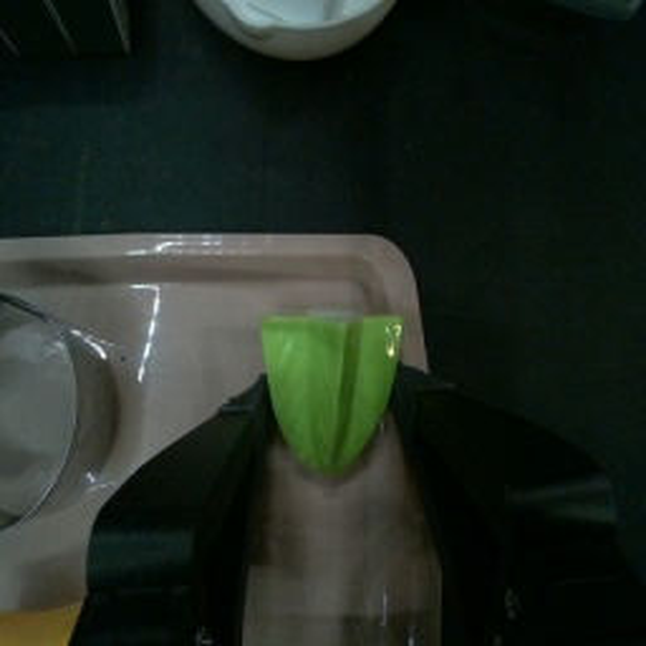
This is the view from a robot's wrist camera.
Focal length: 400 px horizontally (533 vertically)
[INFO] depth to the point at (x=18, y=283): 0.14 meters
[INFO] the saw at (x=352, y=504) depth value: Not in frame
